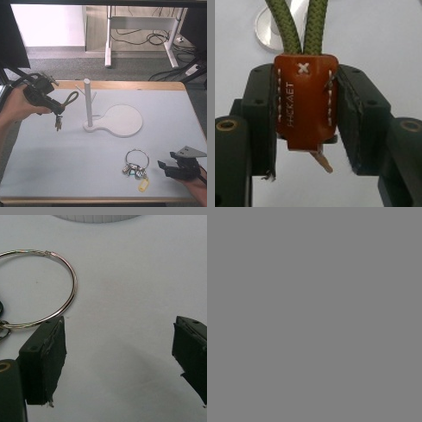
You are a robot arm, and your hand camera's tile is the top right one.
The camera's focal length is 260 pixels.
Prompt: From where this photo was taken, how far away is the surface at column 396, row 190? Answer in m.
Response: 0.080 m

Prompt: Tell me the distance from the viewpoint to the surface at column 288, row 193. Answer in m.
Response: 0.292 m

Prompt: I need to know which of the surface at column 238, row 60 and the surface at column 402, row 10 is farther from the camera.
Response: the surface at column 402, row 10

Prompt: What is the distance between the surface at column 336, row 12 and the surface at column 396, row 190, measured point to point? Answer in m.
Response: 0.286 m

Prompt: Tell me the distance from the viewpoint to the surface at column 336, row 12. Answer in m.
Response: 0.328 m

